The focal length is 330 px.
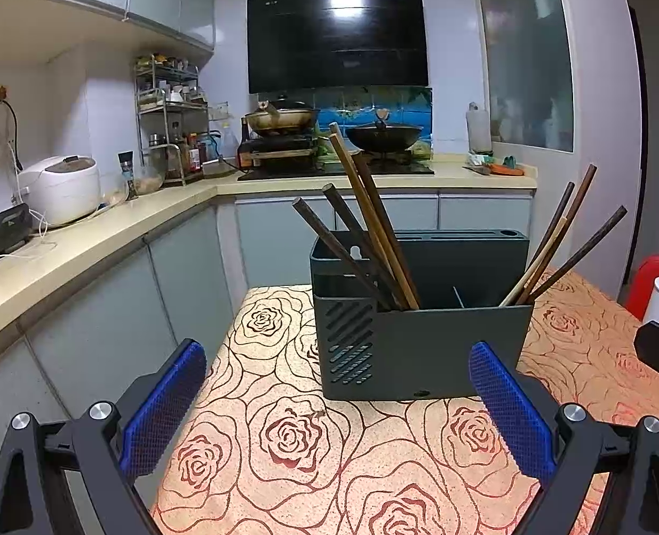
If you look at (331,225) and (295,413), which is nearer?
(295,413)

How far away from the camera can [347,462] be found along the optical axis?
0.845ft

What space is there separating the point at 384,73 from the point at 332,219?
771 millimetres

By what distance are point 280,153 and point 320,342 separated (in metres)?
1.02

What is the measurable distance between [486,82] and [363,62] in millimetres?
654

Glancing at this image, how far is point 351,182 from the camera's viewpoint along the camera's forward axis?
228mm

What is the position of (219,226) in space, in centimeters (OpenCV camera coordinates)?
(-42.1, -15.2, 119.9)

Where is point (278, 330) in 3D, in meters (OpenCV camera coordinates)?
(-0.073, 0.092, 0.465)

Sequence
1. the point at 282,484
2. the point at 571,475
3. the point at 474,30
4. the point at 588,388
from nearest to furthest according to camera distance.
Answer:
the point at 571,475
the point at 282,484
the point at 588,388
the point at 474,30

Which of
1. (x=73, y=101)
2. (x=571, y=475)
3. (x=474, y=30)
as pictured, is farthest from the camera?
(x=474, y=30)

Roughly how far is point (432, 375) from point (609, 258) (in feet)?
3.29

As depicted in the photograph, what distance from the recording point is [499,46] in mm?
1112

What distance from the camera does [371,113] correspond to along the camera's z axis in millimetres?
1489

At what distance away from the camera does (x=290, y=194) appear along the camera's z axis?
1129mm

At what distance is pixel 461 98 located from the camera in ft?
4.62

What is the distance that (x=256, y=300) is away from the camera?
55.0cm

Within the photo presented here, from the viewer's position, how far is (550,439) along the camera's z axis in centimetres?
5.8

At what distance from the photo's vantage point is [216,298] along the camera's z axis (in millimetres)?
1185

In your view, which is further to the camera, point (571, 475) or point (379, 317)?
point (379, 317)

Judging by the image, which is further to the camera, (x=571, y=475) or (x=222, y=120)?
(x=222, y=120)

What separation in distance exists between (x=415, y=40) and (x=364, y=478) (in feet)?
5.29

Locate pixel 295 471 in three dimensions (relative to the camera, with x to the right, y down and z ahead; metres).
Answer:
(-0.030, 0.181, 0.250)
